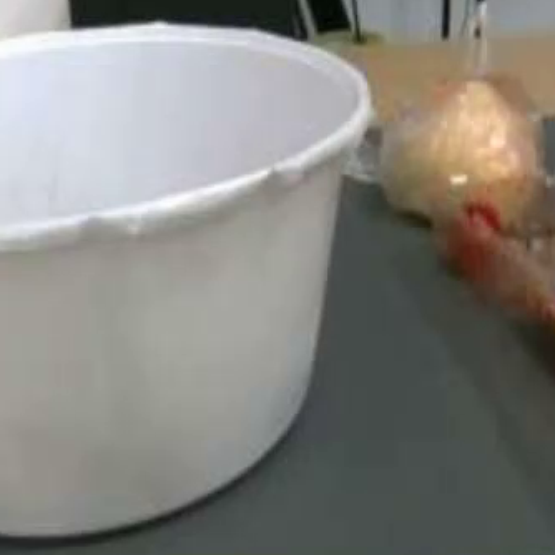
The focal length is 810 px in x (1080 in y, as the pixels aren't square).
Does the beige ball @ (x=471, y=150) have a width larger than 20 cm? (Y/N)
N

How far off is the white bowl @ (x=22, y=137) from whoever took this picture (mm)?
It's about 423 mm away.

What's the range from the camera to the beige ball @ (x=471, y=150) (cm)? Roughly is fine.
Around 44 cm.

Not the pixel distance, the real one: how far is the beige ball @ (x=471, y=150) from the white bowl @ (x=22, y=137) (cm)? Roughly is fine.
Somewhere around 24 cm.

